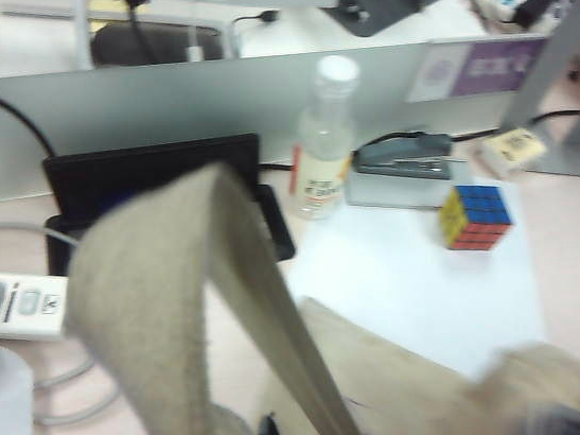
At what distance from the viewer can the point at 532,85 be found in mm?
645

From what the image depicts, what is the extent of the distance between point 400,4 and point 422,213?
0.394 metres

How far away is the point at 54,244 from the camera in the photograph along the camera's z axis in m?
0.530

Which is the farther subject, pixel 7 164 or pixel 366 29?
pixel 366 29

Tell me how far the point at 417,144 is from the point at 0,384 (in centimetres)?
52.2

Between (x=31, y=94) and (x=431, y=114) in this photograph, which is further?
(x=431, y=114)

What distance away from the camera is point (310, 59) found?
1.730ft

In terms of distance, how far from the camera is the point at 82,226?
54.9cm

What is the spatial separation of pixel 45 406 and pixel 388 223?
1.373 feet

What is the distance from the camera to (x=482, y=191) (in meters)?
0.579

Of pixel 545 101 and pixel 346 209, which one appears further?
pixel 545 101

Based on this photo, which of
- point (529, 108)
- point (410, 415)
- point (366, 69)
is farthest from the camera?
point (529, 108)

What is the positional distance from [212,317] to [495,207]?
350mm

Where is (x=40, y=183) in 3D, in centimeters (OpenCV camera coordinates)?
(-28.2, -3.9, 55.5)

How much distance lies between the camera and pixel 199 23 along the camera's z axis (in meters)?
0.691

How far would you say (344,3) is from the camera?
770 millimetres

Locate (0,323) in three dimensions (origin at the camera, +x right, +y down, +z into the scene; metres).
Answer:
(-0.258, 0.094, 0.434)

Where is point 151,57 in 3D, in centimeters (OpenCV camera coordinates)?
(-17.5, -20.1, 61.9)

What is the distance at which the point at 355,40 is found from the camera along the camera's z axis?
739 millimetres

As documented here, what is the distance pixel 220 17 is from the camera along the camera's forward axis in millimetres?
707

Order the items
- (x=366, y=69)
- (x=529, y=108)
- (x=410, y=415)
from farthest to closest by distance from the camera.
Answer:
(x=529, y=108) → (x=366, y=69) → (x=410, y=415)

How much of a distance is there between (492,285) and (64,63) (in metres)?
0.599

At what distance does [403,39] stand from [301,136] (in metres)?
0.358
